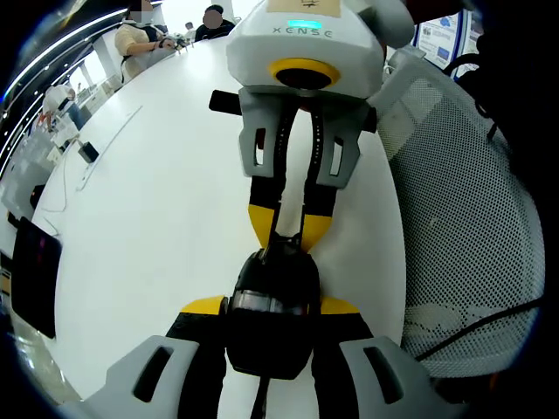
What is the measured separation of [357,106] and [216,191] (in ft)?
0.575

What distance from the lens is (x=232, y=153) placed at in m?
0.241

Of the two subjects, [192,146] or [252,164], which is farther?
[192,146]

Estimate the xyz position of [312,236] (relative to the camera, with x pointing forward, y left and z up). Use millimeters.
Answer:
(147, -30, -20)

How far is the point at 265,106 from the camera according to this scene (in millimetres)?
108

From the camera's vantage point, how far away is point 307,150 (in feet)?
0.776

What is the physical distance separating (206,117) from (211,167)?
138mm

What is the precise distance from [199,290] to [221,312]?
0.094 meters

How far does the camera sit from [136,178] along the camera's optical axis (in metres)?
0.237

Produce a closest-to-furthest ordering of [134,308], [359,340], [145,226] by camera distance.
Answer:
1. [359,340]
2. [134,308]
3. [145,226]

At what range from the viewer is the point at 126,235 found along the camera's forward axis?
0.625 ft

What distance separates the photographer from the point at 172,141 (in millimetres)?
269

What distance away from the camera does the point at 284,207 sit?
0.199 metres

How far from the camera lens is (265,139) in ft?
0.396

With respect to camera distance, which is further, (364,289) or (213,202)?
(213,202)

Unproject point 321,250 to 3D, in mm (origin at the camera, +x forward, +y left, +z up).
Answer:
(177, -46, -38)

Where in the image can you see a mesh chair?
(463, 218)

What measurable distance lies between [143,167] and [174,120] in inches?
4.94
